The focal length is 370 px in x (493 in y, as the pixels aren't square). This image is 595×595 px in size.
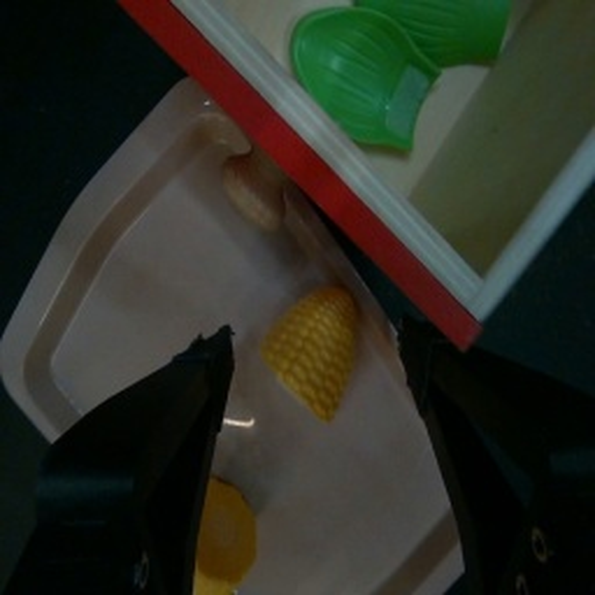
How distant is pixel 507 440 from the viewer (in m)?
0.082

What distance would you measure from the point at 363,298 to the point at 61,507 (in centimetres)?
13.5

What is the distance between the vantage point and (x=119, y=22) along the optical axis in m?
0.158

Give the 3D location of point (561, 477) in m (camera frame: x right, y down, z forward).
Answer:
(0.051, 0.027, 0.071)

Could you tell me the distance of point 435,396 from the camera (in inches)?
4.83

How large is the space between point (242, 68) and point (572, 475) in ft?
0.286

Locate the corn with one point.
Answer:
(310, 354)

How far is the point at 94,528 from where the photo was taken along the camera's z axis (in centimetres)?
7.1

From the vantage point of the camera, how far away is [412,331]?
0.433 feet

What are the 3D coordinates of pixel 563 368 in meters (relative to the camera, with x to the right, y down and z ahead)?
(0.130, 0.027, 0.178)

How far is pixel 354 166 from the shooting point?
0.073 metres

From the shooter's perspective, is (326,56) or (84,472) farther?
(326,56)

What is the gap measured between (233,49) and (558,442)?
0.086 metres

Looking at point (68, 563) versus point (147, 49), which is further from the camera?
point (147, 49)

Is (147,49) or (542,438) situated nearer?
(542,438)

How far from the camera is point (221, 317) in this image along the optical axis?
18.3 centimetres

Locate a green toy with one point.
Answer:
(393, 59)

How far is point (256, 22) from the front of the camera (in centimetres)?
14.2

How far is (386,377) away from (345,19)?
0.125 m
